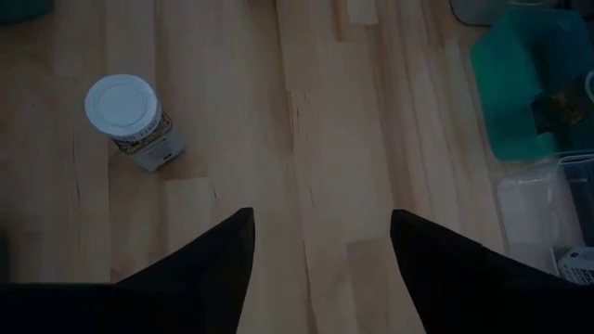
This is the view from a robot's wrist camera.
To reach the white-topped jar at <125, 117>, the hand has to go left.
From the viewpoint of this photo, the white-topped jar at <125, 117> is 199 millimeters away.
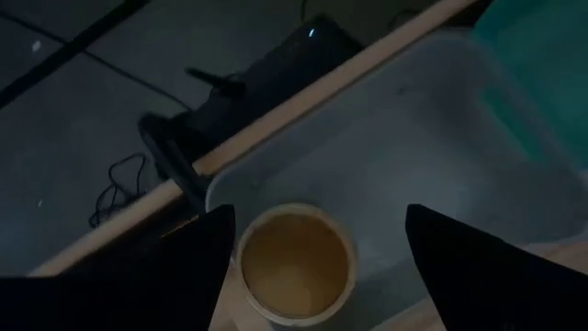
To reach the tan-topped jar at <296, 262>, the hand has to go left.
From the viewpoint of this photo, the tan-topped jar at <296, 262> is 147 millimeters away.
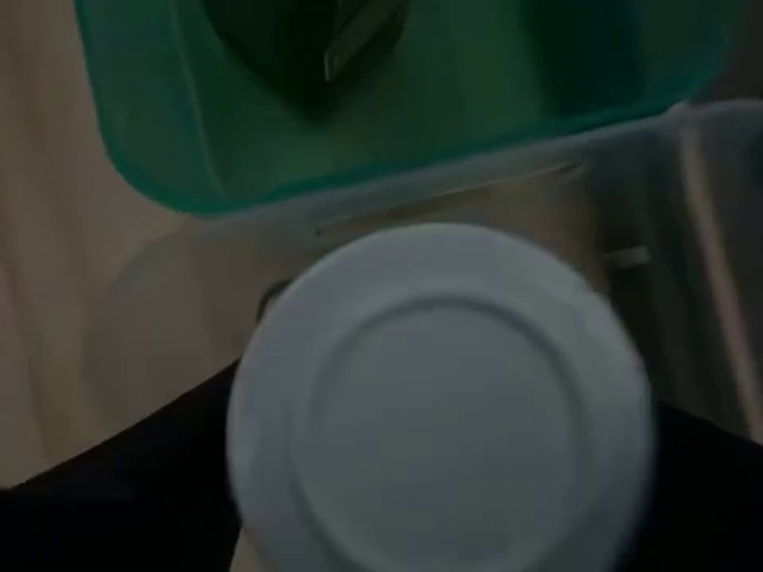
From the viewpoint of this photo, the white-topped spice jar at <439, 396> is 62 millimeters away.
